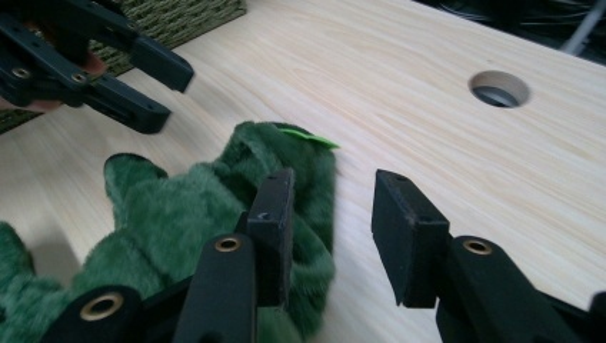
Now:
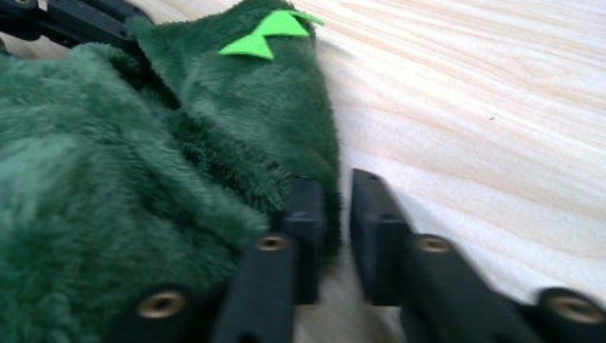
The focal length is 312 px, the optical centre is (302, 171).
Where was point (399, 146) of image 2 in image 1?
hidden
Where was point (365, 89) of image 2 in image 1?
hidden
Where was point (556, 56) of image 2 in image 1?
[511, 174]
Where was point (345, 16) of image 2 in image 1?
[375, 124]
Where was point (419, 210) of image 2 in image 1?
hidden
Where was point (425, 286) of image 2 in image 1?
on the gripper
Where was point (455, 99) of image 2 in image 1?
[447, 196]
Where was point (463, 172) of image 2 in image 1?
hidden
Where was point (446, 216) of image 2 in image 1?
hidden
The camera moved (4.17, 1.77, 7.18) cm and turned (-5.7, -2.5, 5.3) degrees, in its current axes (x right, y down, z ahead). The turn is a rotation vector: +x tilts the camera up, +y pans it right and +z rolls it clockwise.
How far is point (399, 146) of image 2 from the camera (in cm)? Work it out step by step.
Same point in image 1: hidden, so can't triangulate
Estimated depth ≈ 12.5 cm
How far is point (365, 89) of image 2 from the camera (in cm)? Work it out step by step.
Same point in image 1: hidden, so can't triangulate
Estimated depth ≈ 14.3 cm
